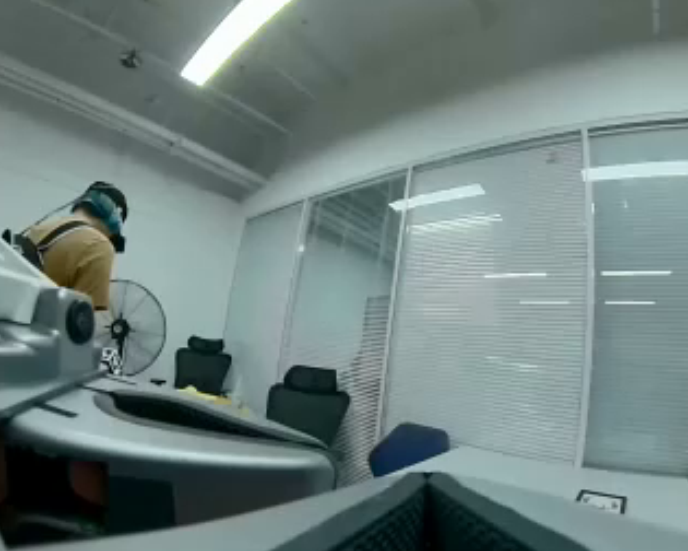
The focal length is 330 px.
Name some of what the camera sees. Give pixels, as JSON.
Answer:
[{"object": "table", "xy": [566, 493]}]

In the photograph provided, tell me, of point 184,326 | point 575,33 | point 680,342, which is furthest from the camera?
point 184,326

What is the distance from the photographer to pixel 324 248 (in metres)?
2.63

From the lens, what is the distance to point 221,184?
3.92 metres

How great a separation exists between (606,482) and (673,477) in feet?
1.06

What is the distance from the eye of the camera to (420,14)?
2348 mm

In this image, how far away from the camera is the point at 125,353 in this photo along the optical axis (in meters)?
2.60

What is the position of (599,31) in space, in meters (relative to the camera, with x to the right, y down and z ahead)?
(1.455, -1.585, 1.387)

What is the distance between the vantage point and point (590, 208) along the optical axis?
4.079ft

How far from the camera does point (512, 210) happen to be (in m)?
1.55

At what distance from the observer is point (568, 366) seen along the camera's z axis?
1140 millimetres

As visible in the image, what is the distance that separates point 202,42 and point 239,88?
1.61 metres

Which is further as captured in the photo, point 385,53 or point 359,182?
point 385,53

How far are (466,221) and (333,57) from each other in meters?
2.38

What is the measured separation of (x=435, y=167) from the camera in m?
2.02

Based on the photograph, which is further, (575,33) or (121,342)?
(121,342)

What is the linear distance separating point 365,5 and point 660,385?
3.33 metres

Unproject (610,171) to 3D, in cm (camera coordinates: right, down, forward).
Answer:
(123.8, -54.1, 121.1)
